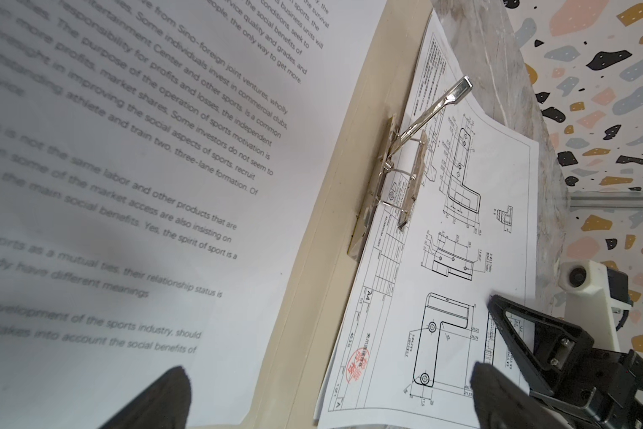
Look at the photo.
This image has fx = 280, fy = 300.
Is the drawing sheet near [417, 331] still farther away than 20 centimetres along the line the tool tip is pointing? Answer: no
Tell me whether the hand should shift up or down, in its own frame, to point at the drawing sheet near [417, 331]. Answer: Go down.
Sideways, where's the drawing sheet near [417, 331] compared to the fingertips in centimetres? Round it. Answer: Close to 8 centimetres to the right.
